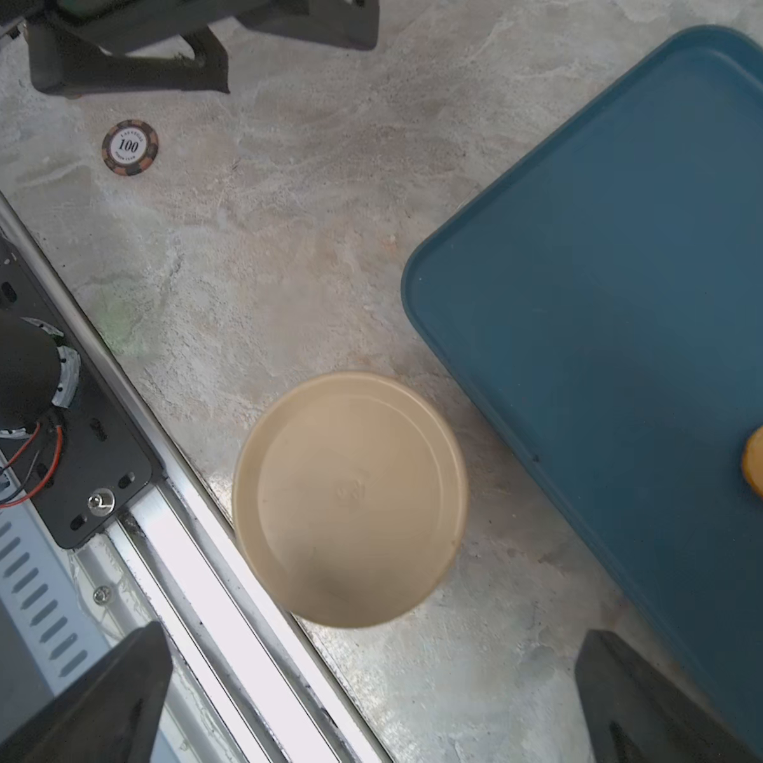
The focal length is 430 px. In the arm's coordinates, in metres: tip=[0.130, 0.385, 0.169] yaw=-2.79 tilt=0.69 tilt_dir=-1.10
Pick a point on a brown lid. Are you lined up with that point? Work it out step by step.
Brown lid: pixel (349, 481)
Going straight down, the gripper lands at: (385, 604)
Error right in the image: about -0.013 m
Error up in the image: about 0.037 m
Image right, in the arm's axes = (cos(yaw), sin(yaw)) = (cos(-2.79), sin(-2.79)) = (-0.939, -0.344)
Image up, in the arm's axes = (-sin(yaw), cos(yaw)) = (0.344, -0.939)
Move = error right * image right + error up * image up = -0.013 * (-0.939, -0.344) + 0.037 * (0.344, -0.939) = (0.025, -0.030) m
Target = tip + move = (0.130, 0.385) + (0.025, -0.030) = (0.155, 0.355) m
Distance to move = sqrt(0.025^2 + (-0.030)^2) = 0.039 m
Lined up (within 0.02 m)? 0.039 >= 0.02, so no
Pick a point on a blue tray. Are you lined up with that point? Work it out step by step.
Blue tray: pixel (705, 274)
Going straight down, the gripper lands at: (385, 604)
Error right in the image: about 0.183 m
Error up in the image: about 0.157 m
Image right, in the arm's axes = (cos(yaw), sin(yaw)) = (cos(-2.79), sin(-2.79)) = (-0.939, -0.344)
Image up, in the arm's axes = (-sin(yaw), cos(yaw)) = (0.344, -0.939)
Move = error right * image right + error up * image up = 0.183 * (-0.939, -0.344) + 0.157 * (0.344, -0.939) = (-0.118, -0.210) m
Target = tip + move = (0.130, 0.385) + (-0.118, -0.210) = (0.012, 0.175) m
Distance to move = sqrt((-0.118)^2 + (-0.210)^2) = 0.241 m
Lined up (within 0.02 m)? 0.241 >= 0.02, so no
